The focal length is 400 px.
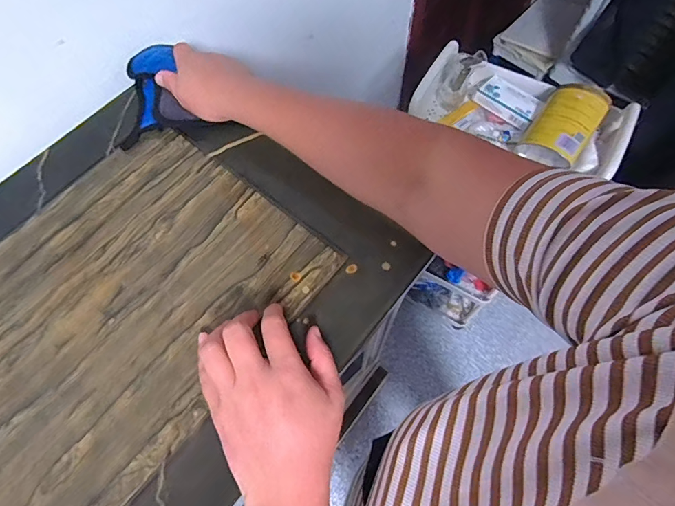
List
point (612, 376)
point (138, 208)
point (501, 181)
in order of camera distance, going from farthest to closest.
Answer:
point (138, 208)
point (501, 181)
point (612, 376)

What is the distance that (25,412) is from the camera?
0.348m

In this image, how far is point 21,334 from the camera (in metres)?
0.377

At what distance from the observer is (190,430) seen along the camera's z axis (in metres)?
0.340

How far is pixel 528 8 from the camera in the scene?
66.77 inches

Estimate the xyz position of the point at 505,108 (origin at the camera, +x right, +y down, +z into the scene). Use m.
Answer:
(0.337, -0.289, 0.797)

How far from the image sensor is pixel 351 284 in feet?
1.274

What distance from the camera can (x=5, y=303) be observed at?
38.9 centimetres

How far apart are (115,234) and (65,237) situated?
0.175 feet

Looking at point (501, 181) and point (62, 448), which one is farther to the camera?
point (62, 448)

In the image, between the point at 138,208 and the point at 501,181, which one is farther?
the point at 138,208

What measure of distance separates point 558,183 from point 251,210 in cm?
28.7

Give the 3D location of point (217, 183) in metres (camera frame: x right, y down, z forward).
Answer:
(-0.133, -0.077, 0.439)

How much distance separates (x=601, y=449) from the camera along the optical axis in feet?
0.660

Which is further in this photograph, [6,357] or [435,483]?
[6,357]

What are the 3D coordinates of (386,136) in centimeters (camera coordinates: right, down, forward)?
(4.3, -10.2, 34.7)

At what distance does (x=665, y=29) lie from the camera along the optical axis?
119.6 centimetres

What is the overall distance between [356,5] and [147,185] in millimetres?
708

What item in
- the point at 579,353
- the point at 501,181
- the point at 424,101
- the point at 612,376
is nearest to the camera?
the point at 612,376

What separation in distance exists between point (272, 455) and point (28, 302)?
0.292 meters

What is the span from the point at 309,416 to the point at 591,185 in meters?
0.255

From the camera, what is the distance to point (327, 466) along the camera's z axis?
300 mm

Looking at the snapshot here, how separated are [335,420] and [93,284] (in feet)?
0.907
